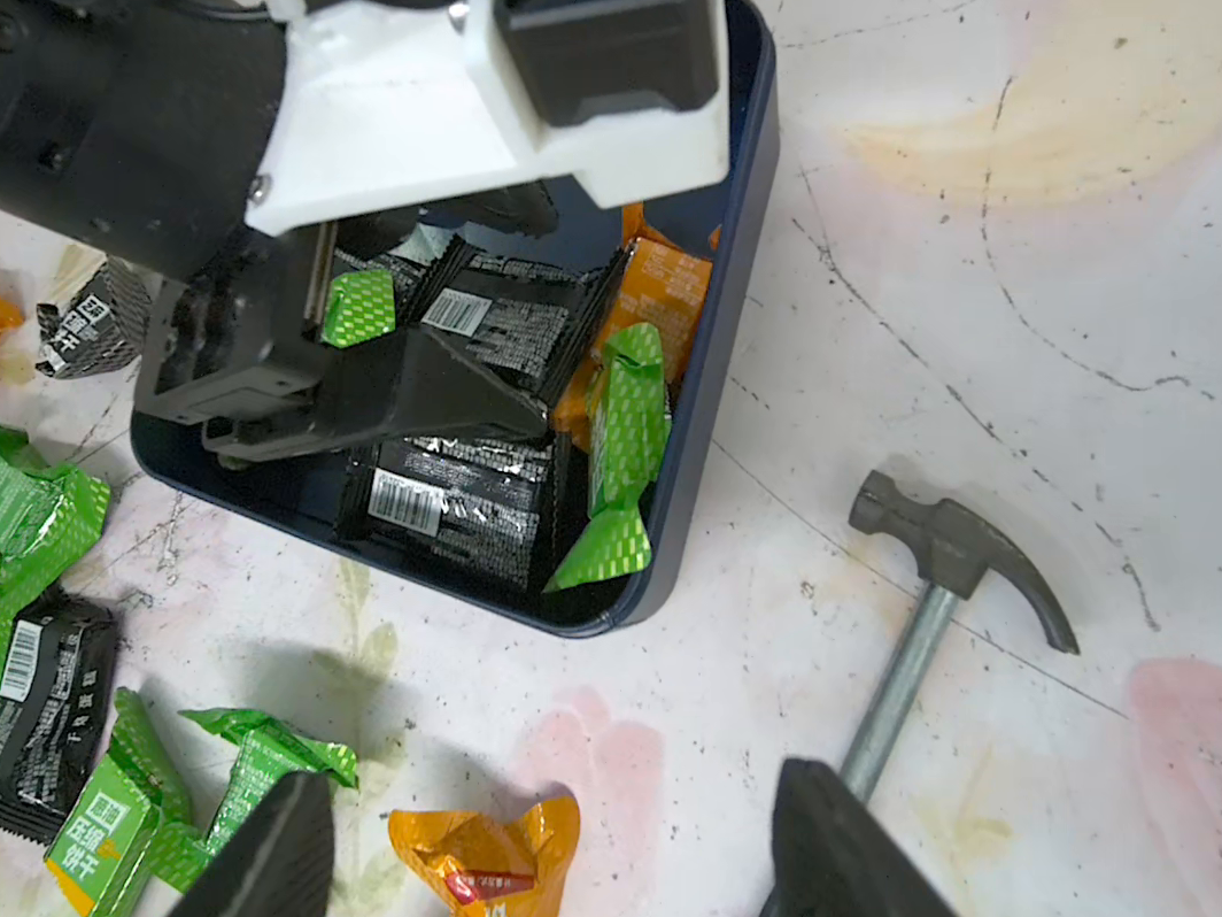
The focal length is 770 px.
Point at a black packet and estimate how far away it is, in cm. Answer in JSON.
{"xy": [45, 734], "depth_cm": 29.5}
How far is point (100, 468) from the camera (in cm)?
34.1
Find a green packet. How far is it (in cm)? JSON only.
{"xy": [611, 552], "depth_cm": 20.2}
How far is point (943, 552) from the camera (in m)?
0.221
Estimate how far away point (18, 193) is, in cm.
14.5
